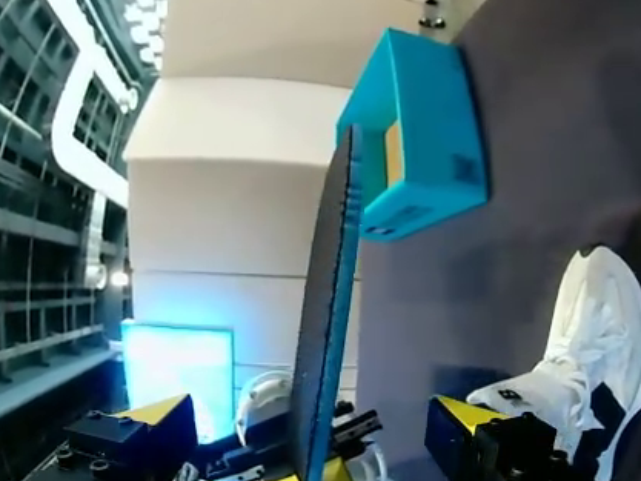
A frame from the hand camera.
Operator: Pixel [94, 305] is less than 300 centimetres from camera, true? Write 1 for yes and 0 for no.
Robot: 0
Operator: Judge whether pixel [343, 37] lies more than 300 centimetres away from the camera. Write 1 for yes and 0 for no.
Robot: 0
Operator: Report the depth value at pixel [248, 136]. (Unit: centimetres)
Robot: 171.4 centimetres
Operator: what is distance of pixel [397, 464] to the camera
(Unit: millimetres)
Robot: 575 millimetres
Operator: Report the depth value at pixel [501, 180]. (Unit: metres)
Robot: 0.396 metres
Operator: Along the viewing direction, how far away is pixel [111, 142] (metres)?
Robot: 5.744 metres
